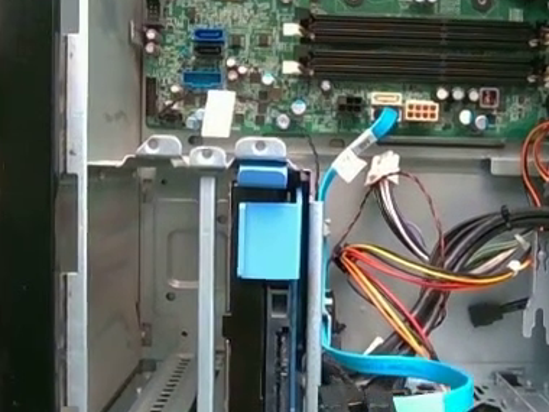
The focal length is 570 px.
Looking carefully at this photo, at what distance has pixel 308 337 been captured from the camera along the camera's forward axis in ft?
0.675

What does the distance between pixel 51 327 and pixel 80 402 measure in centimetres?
2.8

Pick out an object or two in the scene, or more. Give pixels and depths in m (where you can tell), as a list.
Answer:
- drive cage (145, 317): 0.353 m
- disk (269, 347): 0.200 m
- blue cable (406, 375)

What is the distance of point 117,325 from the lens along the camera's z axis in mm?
298

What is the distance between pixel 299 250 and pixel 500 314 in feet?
0.660

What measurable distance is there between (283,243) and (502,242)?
183mm

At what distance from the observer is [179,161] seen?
0.202 metres

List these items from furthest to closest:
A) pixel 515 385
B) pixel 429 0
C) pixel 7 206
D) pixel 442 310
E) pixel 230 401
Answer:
pixel 515 385, pixel 429 0, pixel 442 310, pixel 230 401, pixel 7 206

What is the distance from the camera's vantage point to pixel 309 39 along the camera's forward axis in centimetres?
32.1

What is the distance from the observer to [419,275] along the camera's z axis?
0.905 feet

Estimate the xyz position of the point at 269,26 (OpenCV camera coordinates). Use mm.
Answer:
(-3, -102, 325)

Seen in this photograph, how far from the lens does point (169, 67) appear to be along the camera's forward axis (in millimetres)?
328

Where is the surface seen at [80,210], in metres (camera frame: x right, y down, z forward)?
(-0.062, 0.001, 0.186)

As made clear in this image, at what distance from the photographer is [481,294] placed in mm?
346

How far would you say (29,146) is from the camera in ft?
0.584

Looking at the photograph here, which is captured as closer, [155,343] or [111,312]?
[111,312]

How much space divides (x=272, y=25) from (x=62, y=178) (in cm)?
18.1
